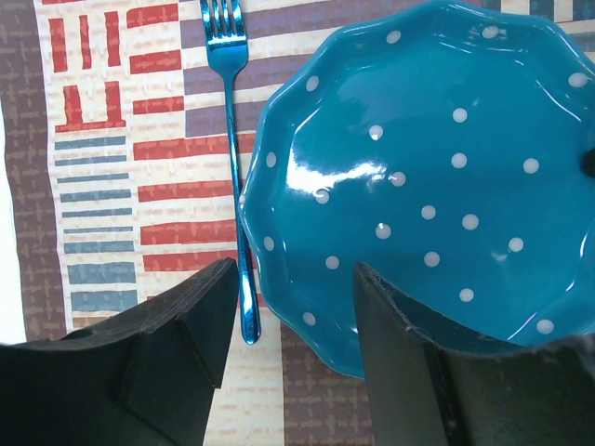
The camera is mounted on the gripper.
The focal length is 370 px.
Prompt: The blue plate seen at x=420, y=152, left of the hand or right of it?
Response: right

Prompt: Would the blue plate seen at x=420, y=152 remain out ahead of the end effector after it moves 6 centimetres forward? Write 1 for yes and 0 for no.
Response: 1

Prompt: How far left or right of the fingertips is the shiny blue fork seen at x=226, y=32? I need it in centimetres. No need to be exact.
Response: left by 4 centimetres

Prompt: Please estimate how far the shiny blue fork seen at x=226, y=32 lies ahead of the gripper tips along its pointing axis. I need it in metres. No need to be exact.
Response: 0.13 metres

